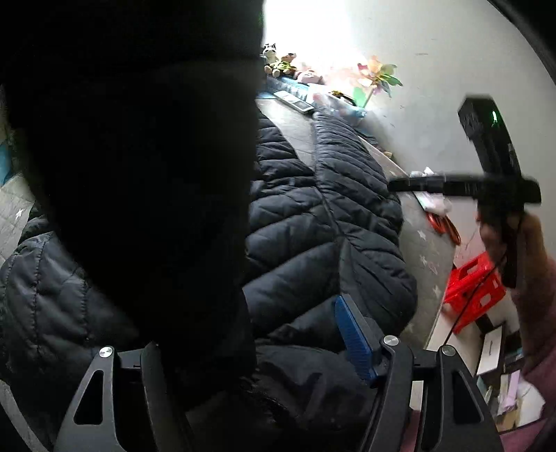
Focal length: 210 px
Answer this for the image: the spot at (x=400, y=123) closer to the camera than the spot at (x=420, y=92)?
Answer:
nope
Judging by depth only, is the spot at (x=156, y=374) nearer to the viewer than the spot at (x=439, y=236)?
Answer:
yep
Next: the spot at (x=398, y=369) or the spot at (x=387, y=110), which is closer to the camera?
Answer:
the spot at (x=398, y=369)
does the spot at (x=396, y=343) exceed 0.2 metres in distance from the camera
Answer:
nope
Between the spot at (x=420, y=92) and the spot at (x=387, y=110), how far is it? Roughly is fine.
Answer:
0.35 metres
